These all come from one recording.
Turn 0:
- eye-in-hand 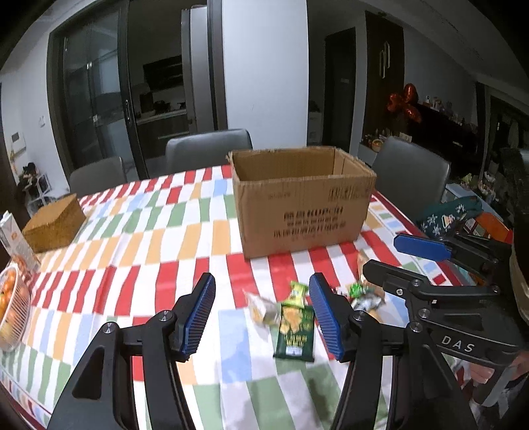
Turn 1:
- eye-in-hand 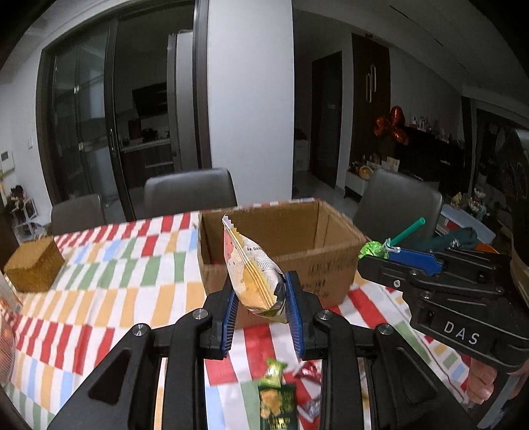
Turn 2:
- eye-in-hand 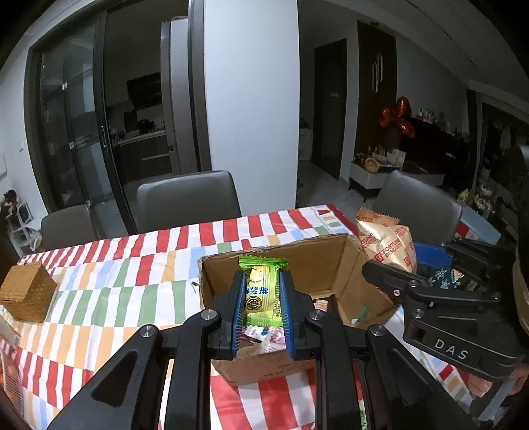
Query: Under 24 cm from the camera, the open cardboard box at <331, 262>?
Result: nope
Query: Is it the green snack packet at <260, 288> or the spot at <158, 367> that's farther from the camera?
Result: the green snack packet at <260, 288>
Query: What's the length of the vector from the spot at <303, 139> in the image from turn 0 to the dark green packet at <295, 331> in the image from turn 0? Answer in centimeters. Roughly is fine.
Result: 147 cm
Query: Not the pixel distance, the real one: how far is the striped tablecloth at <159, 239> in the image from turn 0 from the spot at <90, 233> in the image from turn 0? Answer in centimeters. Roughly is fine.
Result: 26 cm
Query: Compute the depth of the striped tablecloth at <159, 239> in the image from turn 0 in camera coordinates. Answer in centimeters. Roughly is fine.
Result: 40 cm
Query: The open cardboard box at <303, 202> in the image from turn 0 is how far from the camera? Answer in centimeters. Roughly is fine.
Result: 29 cm
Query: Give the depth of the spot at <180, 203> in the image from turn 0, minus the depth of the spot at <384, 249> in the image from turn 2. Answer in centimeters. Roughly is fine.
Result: 39 cm
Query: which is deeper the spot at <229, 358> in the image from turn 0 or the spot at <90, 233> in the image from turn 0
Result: the spot at <90, 233> in the image from turn 0
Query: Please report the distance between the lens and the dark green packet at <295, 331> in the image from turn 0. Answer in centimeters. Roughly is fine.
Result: 24 cm
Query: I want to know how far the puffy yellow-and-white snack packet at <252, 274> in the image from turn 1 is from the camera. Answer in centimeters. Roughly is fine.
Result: 9 cm
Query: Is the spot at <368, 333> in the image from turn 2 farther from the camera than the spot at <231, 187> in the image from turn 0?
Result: nope
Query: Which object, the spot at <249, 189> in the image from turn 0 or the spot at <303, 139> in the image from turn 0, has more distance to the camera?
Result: the spot at <303, 139> in the image from turn 0
